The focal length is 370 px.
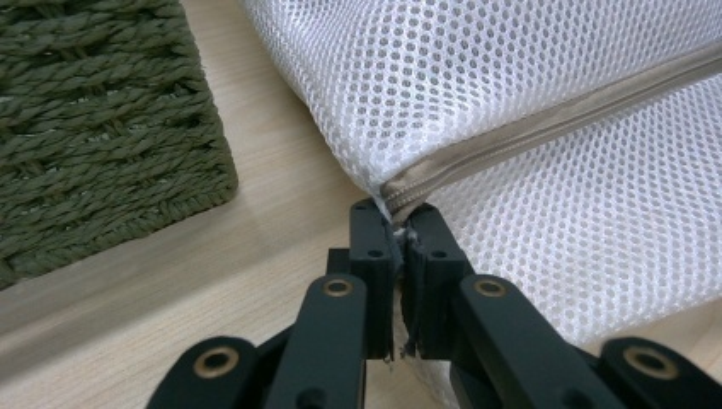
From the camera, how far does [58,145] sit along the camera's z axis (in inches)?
4.16

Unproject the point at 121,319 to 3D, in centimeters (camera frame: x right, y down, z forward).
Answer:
(-8.2, 3.9, 12.5)

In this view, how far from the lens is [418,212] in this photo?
10.0 centimetres

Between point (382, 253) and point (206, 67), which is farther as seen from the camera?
point (206, 67)

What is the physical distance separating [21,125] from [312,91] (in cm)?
8.5

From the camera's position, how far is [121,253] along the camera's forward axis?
5.53 inches

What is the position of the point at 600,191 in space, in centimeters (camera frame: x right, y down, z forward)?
(8.6, -0.5, 13.3)

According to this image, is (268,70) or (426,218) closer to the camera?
(426,218)

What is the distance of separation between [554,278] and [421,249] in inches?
2.00

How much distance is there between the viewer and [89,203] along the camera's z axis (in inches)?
4.81

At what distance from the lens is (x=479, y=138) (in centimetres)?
11.2

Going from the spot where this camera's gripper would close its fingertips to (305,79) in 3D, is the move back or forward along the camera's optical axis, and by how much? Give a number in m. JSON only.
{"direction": "forward", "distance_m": 0.028}

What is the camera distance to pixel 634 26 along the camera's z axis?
15.5 cm

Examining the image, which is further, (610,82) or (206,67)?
(206,67)

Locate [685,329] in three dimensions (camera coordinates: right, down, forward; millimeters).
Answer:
(112, 43, 127)

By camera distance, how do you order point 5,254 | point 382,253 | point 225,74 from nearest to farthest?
point 382,253
point 5,254
point 225,74

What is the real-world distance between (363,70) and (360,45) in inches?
0.71

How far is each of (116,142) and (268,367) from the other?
0.093m

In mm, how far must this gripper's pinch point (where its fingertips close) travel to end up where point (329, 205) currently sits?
57

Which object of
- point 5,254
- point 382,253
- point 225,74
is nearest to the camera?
point 382,253

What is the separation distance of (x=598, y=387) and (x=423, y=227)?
1.96 inches

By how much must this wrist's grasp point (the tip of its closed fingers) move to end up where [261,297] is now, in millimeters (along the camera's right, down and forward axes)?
(-46, 26, 21)

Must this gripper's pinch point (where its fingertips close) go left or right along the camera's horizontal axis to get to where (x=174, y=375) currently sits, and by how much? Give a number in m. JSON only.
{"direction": "left", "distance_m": 0.037}

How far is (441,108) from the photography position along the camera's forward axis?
0.108 m

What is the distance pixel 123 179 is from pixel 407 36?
10.7 cm

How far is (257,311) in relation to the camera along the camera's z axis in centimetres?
13.1

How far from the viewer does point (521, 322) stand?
0.061 meters
